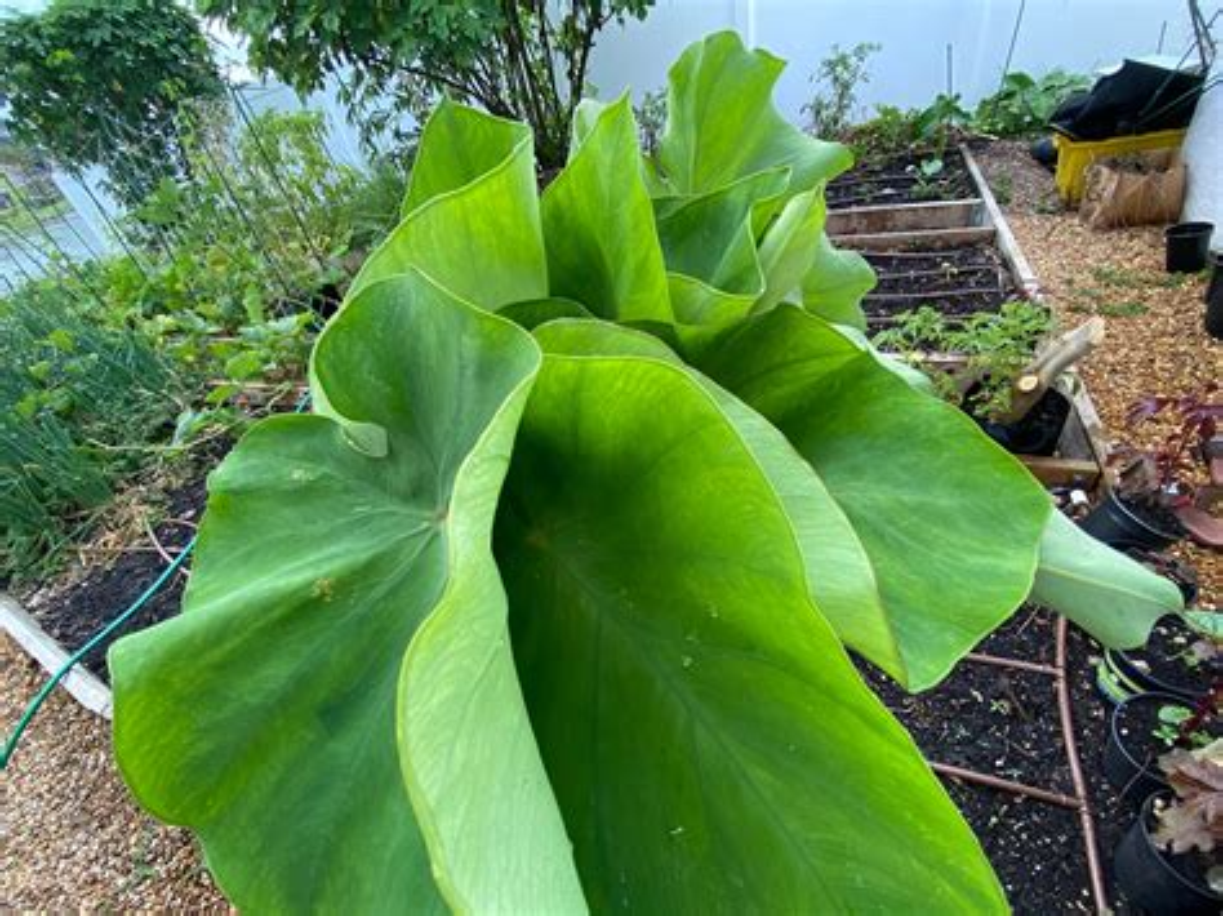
the depth at the wooden log at pixel (1051, 367)? Round it. Tell me briefly.
Answer:
Looks like 5 feet.
Estimate how far from the lens the black plastic pot at pixel (1136, 752) is. Round it. Tell me briefly.
Answer:
Roughly 4 feet from the viewpoint.
Could you estimate how far the yellow bucket is from the camera? Round it. Tell me briefly.
Answer:
9 feet, roughly.
